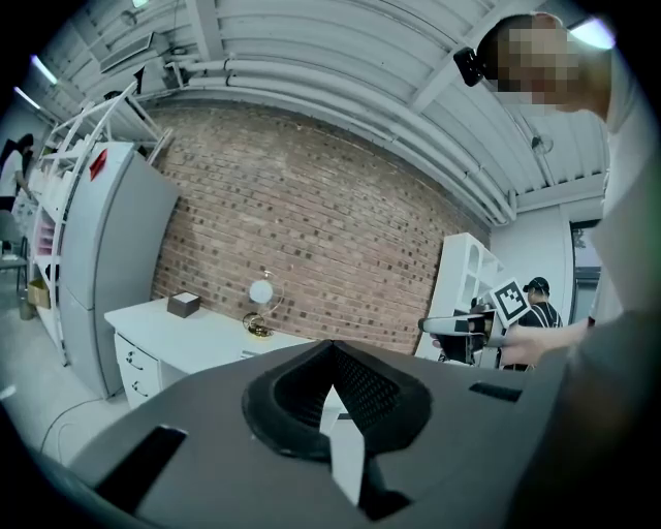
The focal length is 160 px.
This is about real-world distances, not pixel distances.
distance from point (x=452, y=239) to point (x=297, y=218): 1.400 m
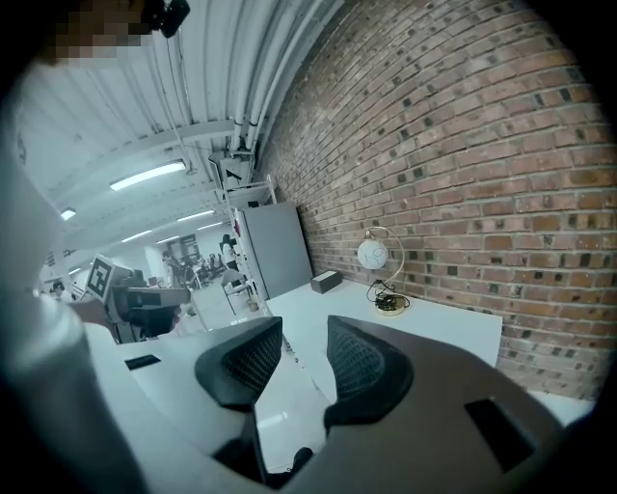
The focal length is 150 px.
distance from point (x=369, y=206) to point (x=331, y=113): 0.644 m
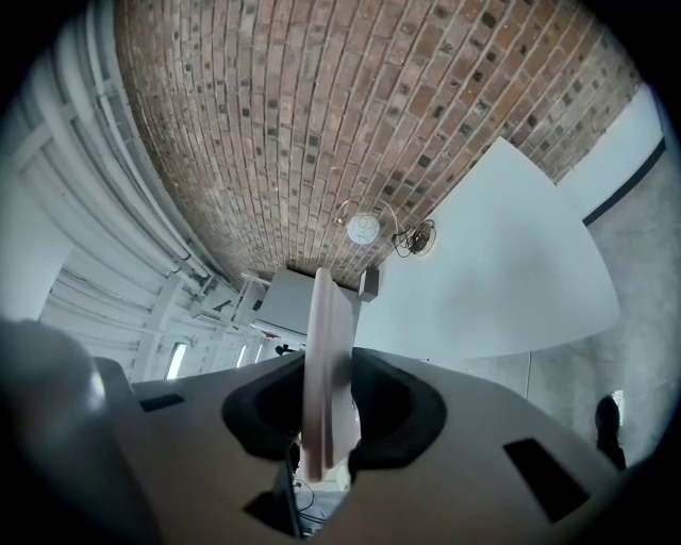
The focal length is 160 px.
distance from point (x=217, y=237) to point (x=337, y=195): 1.304 m
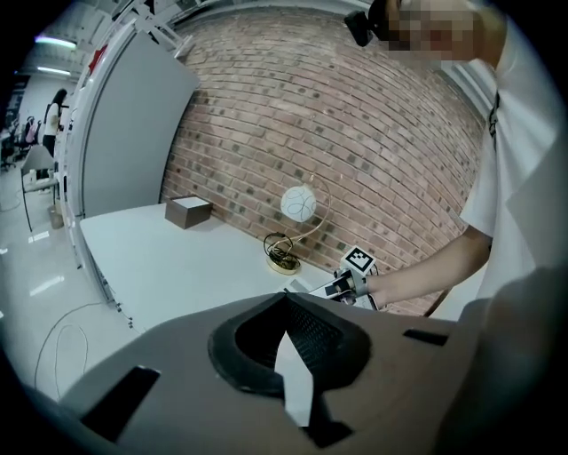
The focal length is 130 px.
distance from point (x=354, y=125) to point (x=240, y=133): 0.579 m
